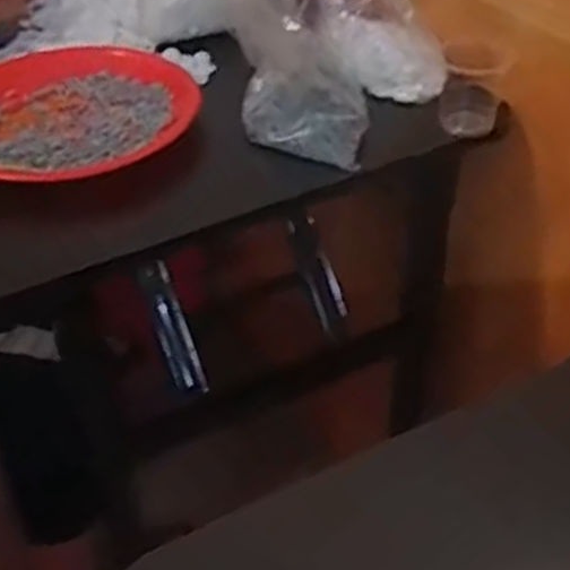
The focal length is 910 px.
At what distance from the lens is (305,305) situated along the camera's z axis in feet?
3.375

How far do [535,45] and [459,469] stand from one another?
37.7 centimetres

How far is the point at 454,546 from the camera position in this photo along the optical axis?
0.578 meters

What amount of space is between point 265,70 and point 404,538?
0.431 m

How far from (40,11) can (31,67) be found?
0.168 meters

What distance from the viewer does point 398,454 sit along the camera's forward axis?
1.787ft

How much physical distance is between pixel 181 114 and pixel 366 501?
16.32 inches

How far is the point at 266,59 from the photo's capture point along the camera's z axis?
31.72 inches

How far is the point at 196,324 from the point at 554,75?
0.458 meters

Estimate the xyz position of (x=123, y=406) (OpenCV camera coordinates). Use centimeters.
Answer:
(-19.8, 14.9, 109.9)

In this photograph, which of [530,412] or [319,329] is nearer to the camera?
[530,412]

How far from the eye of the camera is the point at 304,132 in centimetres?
79.2

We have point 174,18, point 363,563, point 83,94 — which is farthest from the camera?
point 174,18

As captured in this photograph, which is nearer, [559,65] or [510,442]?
[510,442]

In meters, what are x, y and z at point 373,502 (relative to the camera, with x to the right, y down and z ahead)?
(0.054, 0.134, 0.554)

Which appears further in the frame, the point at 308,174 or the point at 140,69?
the point at 140,69

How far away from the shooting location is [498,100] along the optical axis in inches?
32.24

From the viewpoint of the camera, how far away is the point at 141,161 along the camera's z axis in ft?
2.488

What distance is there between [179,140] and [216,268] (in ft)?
0.692

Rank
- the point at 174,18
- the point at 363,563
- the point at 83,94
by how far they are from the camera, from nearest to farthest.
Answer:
the point at 363,563 → the point at 83,94 → the point at 174,18

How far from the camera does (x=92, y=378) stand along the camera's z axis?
3.485 feet

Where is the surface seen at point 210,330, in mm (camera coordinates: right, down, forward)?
(-85, 53, 1028)

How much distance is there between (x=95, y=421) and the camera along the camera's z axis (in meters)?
1.106
